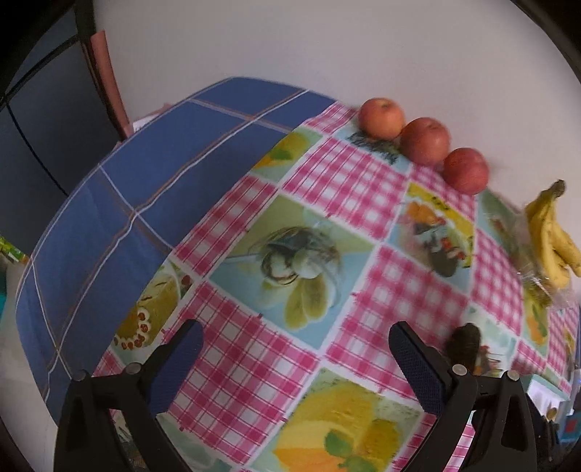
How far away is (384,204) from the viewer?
0.758 feet

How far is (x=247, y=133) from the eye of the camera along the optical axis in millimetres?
282

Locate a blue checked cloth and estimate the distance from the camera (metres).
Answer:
[127, 181], 0.240 metres

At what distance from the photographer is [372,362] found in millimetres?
167

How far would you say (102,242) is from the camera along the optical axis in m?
0.198

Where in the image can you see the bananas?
[552, 236]

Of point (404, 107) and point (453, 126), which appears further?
point (404, 107)

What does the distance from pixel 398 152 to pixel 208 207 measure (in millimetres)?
279

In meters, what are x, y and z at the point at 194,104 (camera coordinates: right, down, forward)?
(-0.197, -0.298, 0.332)

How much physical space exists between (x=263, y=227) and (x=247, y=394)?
15.3 cm

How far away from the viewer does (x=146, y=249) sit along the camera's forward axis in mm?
199

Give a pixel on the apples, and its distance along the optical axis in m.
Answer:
(425,142), 0.238 m

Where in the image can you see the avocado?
(464, 337)

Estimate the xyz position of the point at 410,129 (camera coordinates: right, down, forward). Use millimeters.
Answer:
(164, -178, 248)

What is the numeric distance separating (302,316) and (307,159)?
18.4 cm

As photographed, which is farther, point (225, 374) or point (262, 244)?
point (262, 244)

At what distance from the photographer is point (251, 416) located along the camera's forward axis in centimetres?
14.3

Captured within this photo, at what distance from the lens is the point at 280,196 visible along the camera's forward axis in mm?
232

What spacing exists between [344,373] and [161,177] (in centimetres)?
30.5

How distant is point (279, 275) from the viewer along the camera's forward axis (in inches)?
7.71

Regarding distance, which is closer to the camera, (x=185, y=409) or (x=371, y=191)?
(x=185, y=409)
